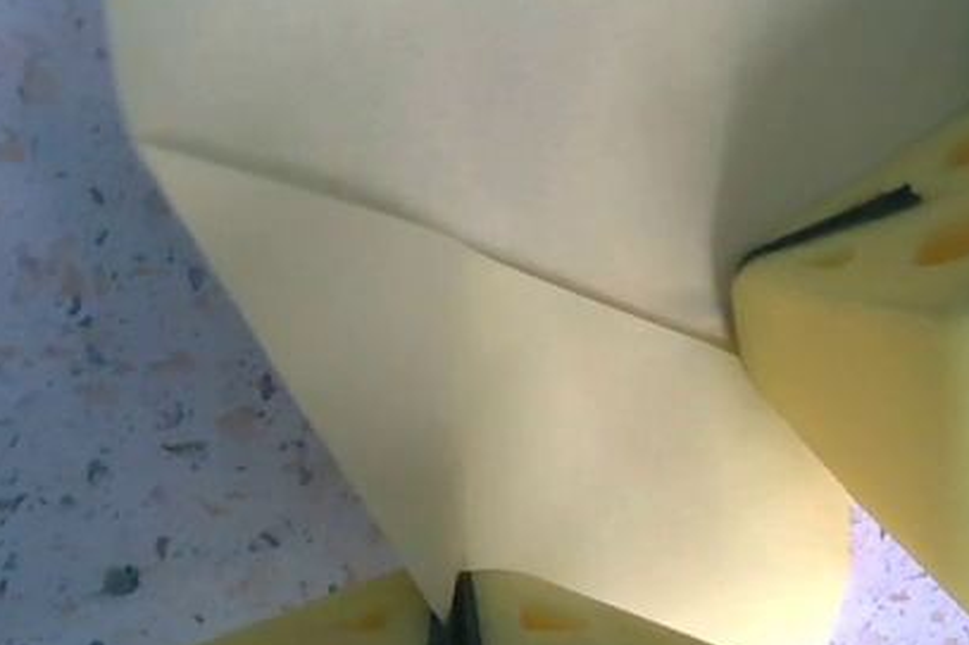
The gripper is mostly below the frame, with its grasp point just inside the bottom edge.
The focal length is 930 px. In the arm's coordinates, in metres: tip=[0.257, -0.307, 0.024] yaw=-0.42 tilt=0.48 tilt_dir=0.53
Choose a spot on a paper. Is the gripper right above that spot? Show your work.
Paper: pixel (634, 65)
Spot straight below the gripper: (427, 572)
Gap right in the image: about 0.023 m
Gap up in the image: about 0.056 m
Image right, in the arm's axes = (cos(yaw), sin(yaw)) = (cos(-0.42), sin(-0.42)) = (0.913, -0.408)
Image up, in the arm's axes = (-sin(yaw), cos(yaw)) = (0.408, 0.913)
Move = gap right * image right + gap up * image up = 0.023 * (0.913, -0.408) + 0.056 * (0.408, 0.913) = (0.044, 0.042) m
Target = tip + move = (0.257, -0.307) + (0.044, 0.042) = (0.301, -0.265) m
Distance to move = sqrt(0.044^2 + 0.042^2) = 0.061 m
Lined up (within 0.02 m)? 0.061 >= 0.02, so no
